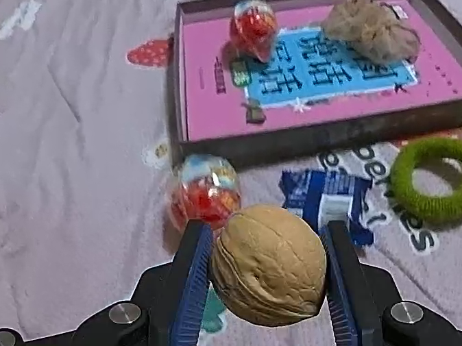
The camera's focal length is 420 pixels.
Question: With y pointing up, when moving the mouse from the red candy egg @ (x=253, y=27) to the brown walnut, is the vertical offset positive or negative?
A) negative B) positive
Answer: A)

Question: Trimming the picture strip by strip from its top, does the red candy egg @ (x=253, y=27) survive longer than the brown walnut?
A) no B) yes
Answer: A)

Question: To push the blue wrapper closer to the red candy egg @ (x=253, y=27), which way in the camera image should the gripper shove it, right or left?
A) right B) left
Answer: B)

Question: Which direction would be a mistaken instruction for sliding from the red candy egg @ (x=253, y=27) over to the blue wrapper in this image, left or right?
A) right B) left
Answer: B)

